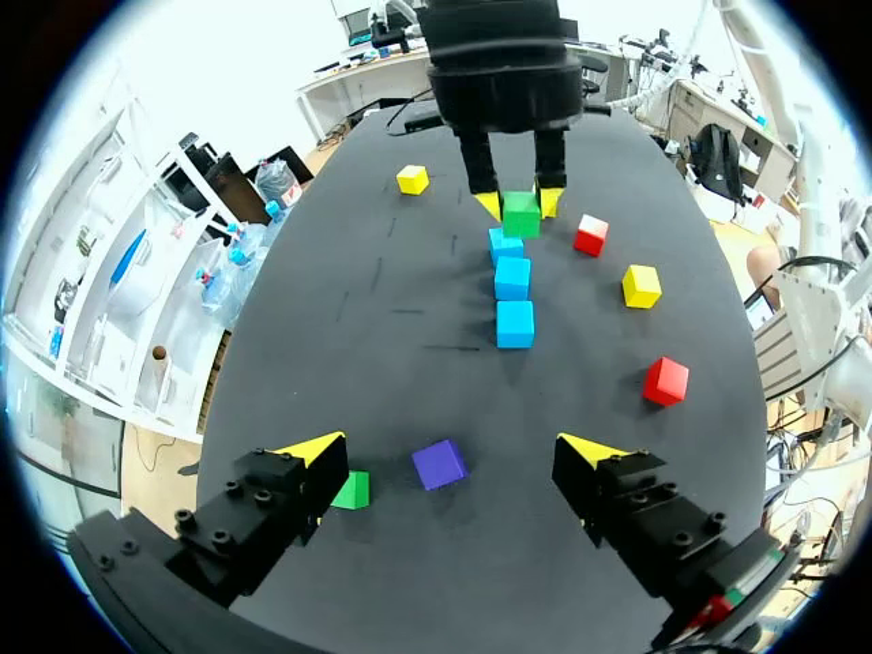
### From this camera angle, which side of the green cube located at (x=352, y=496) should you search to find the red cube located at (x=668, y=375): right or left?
right

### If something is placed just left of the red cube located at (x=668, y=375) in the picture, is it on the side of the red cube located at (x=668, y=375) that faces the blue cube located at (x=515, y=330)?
yes

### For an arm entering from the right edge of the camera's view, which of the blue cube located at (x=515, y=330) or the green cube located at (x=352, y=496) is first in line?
the blue cube

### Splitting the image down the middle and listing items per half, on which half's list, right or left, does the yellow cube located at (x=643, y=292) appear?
right

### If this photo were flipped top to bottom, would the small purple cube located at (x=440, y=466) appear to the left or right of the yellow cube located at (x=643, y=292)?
left

